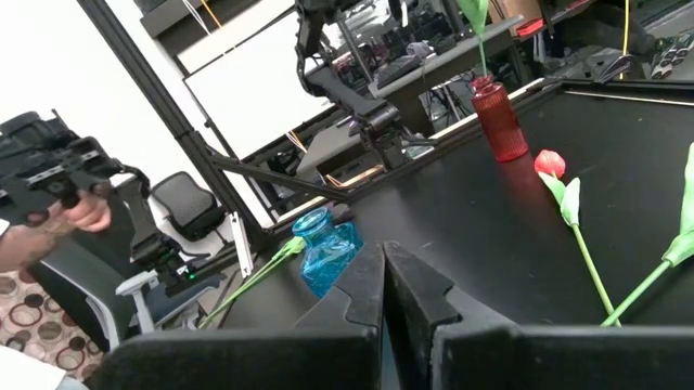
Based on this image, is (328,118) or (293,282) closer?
(293,282)

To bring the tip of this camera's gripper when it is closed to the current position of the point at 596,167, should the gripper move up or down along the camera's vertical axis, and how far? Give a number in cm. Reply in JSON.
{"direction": "up", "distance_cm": 5.4}

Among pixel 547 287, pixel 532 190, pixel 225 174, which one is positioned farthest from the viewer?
pixel 225 174

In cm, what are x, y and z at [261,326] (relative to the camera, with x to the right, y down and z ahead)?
(-13.0, 18.4, 49.6)

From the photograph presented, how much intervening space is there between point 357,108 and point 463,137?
0.236m

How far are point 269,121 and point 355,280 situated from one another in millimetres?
3508

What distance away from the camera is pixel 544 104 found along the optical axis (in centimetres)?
70.2

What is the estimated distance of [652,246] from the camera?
0.944 feet

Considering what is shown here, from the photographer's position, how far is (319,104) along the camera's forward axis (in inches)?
136.73

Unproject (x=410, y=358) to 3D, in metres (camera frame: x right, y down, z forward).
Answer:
(0.012, 0.034, 0.074)

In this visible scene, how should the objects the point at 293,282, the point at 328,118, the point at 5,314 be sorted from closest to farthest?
the point at 293,282 → the point at 5,314 → the point at 328,118

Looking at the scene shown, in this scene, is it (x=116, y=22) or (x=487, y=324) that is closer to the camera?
(x=487, y=324)

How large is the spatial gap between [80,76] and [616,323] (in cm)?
335.6

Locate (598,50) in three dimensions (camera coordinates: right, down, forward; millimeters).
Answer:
(2124, -1271, 3040)

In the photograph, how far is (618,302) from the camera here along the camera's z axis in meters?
0.261

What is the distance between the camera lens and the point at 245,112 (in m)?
3.333

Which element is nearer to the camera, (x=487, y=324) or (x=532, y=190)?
(x=487, y=324)

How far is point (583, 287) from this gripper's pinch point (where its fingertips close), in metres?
0.258

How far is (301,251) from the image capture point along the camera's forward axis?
67.3cm

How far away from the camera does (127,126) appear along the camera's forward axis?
282.6 cm

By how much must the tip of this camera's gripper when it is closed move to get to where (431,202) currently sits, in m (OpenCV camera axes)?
(0.115, -0.009, 0.467)

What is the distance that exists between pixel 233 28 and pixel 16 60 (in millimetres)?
1509

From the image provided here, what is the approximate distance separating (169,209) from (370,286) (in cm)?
377.3

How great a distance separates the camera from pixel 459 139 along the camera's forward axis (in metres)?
0.756

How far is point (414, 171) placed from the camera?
74.5 centimetres

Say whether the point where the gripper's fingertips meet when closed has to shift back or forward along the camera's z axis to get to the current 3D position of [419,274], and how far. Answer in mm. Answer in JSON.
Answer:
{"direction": "back", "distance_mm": 29}

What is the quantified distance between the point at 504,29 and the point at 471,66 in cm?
13.0
